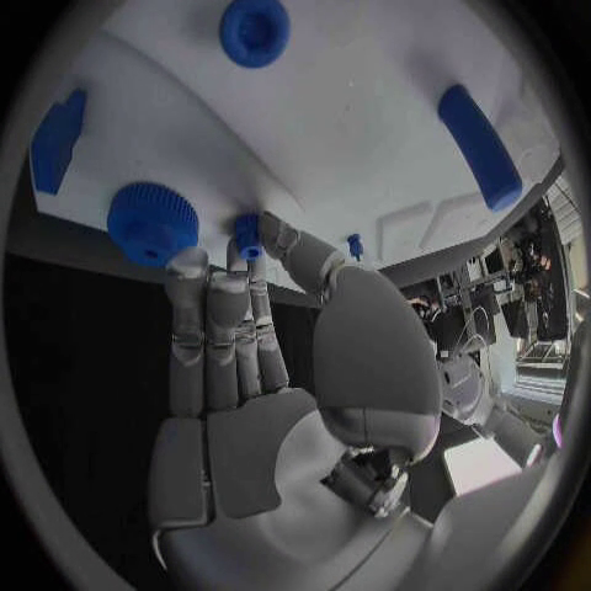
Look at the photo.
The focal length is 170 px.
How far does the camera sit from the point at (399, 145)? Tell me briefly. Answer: 6.0 cm from the camera.
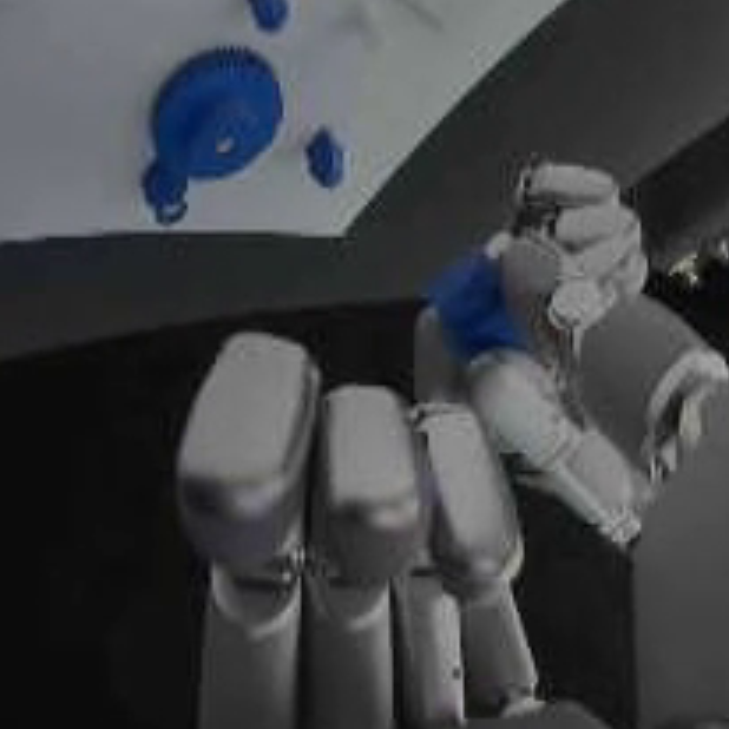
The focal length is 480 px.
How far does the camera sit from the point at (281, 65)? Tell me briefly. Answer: 21.9 cm from the camera.
